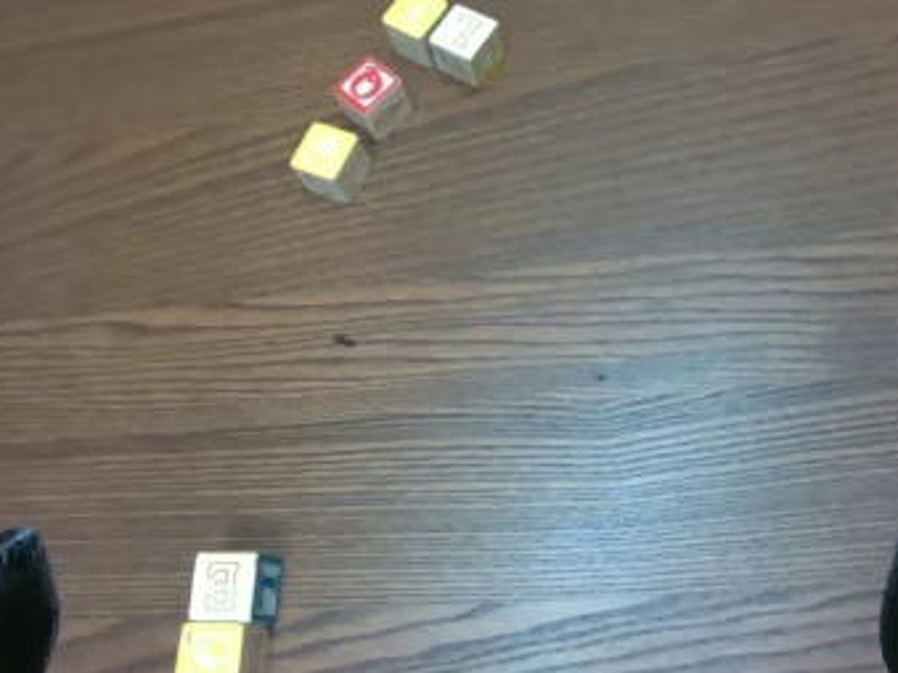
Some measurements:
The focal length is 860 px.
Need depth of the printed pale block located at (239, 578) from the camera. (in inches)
15.4 in
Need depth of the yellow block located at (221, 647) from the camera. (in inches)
15.0 in
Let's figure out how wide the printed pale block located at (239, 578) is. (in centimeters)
4.0 cm
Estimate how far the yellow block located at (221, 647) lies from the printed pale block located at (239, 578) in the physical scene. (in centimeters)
2.9 cm
